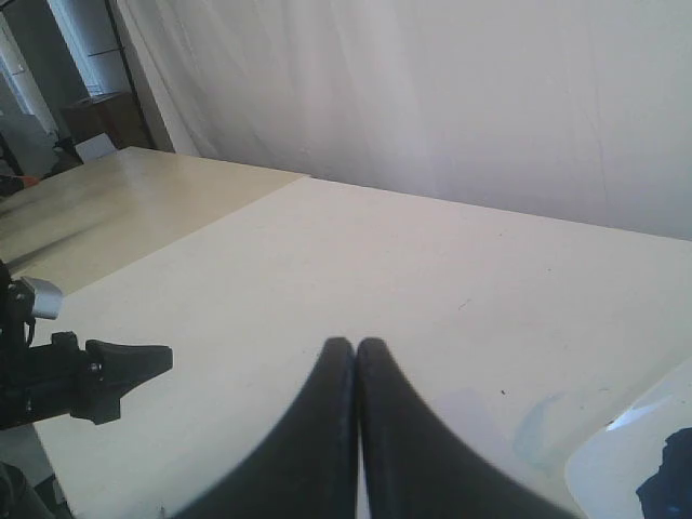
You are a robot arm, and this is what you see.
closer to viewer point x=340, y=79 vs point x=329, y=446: Point x=329, y=446
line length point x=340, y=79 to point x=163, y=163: 41.8 in
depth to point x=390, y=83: 46.7 in
